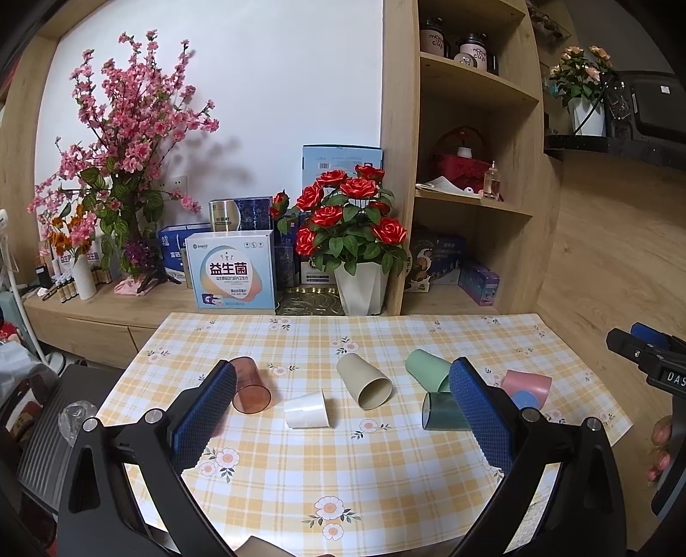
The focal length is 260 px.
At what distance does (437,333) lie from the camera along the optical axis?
662mm

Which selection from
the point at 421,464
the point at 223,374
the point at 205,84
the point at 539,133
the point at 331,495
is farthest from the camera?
the point at 205,84

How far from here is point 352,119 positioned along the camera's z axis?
81.4cm

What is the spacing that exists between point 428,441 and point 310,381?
250 mm

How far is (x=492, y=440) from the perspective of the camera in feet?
0.214

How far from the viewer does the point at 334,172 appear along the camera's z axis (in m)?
0.594

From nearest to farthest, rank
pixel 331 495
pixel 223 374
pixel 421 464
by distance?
1. pixel 223 374
2. pixel 331 495
3. pixel 421 464

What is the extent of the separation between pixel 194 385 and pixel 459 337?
64.6cm

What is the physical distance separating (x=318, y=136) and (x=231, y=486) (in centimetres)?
99.8

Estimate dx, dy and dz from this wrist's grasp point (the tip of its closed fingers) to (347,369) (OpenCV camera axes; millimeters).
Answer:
(10, 119, 330)

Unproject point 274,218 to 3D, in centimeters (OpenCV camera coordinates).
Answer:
(-18.2, -17.8, 67.9)

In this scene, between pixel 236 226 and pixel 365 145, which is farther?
pixel 365 145

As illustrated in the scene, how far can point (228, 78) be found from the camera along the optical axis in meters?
0.707

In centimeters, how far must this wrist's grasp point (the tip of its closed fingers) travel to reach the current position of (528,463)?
10.0

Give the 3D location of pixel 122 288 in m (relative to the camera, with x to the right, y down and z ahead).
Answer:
(-0.912, 0.014, 0.821)

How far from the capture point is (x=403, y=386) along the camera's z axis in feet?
1.598

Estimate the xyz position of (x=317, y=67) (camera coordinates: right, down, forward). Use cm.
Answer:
(-9.0, -79.1, 71.9)

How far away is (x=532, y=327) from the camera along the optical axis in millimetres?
683

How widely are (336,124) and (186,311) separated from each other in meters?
0.823

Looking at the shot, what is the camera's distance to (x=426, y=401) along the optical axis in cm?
40.1

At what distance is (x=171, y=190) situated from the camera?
32.13 inches

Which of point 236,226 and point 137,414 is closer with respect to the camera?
point 137,414

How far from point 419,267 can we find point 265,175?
65.1 cm

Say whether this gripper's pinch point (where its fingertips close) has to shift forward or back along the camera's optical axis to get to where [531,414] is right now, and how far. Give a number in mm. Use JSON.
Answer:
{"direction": "back", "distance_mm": 69}

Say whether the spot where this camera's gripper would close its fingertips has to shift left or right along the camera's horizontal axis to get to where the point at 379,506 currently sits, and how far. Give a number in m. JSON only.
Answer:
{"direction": "right", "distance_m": 0.051}

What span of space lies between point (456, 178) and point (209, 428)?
89.6cm
